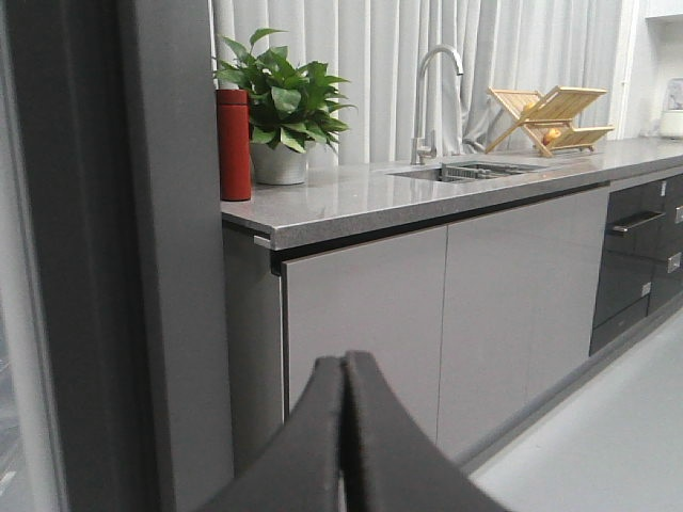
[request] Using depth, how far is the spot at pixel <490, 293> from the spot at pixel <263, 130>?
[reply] 30.7 in
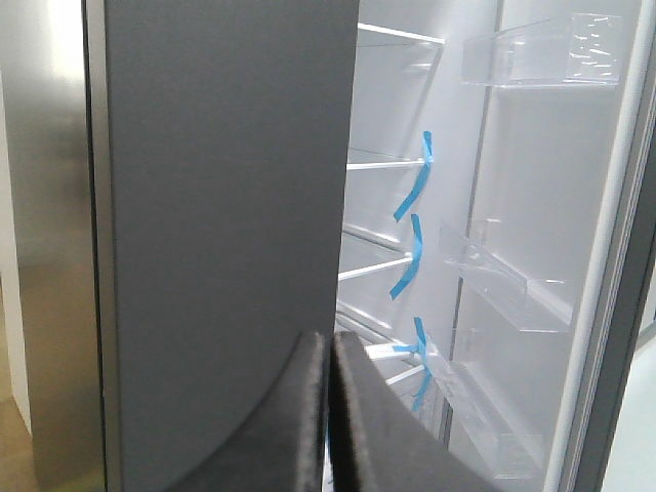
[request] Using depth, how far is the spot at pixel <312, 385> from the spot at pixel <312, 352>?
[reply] 0.5 in
